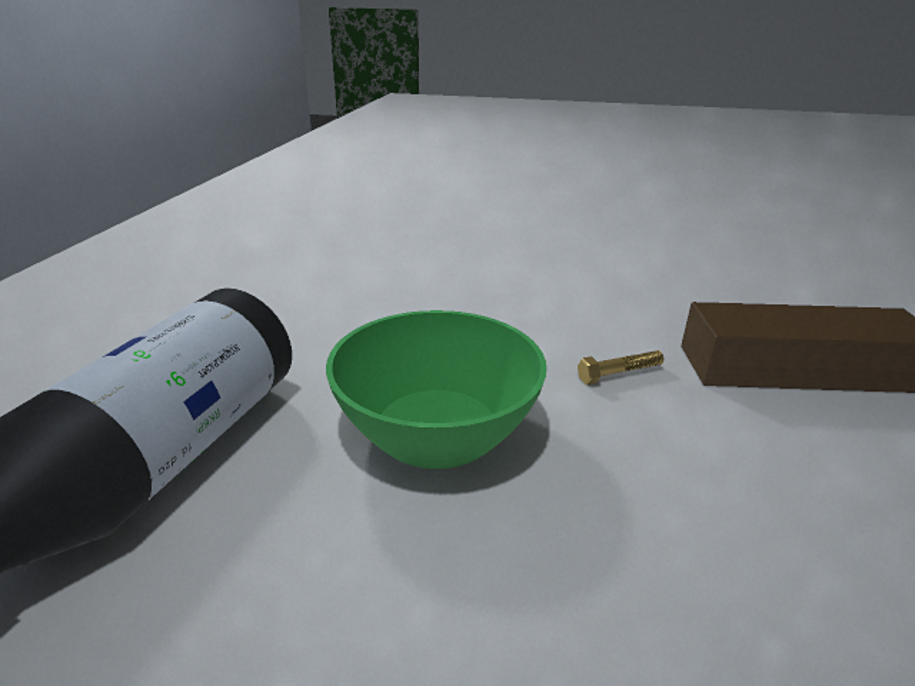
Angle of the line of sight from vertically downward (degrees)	60
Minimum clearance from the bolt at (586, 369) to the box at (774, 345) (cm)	1.7
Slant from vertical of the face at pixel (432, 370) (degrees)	34
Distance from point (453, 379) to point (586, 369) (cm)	6.8
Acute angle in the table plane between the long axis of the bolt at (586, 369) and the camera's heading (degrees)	70
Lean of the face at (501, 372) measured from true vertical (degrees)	30
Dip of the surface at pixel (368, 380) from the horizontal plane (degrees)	59
